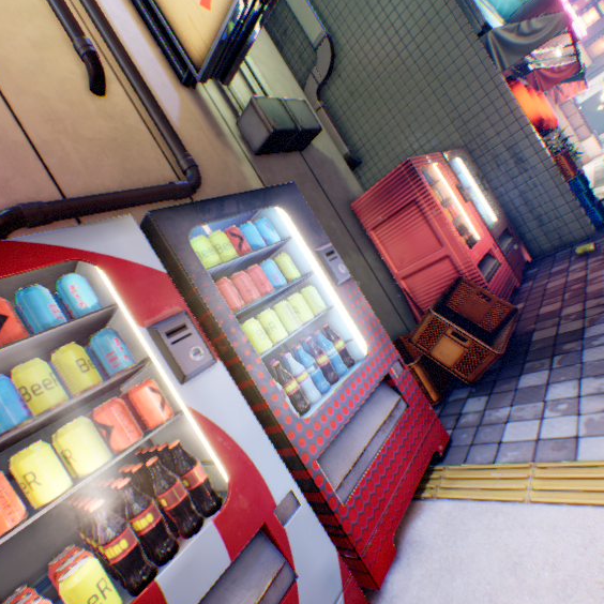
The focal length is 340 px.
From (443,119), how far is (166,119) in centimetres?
453

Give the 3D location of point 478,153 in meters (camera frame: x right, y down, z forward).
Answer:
(2.74, -2.31, 5.41)

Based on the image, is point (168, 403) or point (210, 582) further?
point (168, 403)

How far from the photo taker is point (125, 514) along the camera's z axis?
1273 millimetres

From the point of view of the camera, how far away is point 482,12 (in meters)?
5.25

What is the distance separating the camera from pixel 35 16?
265 centimetres

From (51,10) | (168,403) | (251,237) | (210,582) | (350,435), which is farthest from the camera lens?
(51,10)

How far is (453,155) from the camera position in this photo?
4952 mm

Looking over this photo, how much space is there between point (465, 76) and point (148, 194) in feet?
16.8

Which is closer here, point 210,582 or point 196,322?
point 210,582

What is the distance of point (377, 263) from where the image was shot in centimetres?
441

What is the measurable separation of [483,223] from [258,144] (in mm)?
3125

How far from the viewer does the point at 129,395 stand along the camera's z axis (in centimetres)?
150

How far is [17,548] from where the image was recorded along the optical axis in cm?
142

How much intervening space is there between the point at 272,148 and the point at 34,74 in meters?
2.07

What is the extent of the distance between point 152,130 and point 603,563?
380cm

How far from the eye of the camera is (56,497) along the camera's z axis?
43.4 inches

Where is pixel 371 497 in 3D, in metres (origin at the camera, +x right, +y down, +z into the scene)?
(0.35, 1.00, 1.75)

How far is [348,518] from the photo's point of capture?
5.30ft

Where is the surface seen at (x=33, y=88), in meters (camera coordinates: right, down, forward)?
(-1.92, -1.53, 2.43)

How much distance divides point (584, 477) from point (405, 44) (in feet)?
20.3

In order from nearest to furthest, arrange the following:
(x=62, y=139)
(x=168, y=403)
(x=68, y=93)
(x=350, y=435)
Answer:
(x=168, y=403) → (x=350, y=435) → (x=62, y=139) → (x=68, y=93)
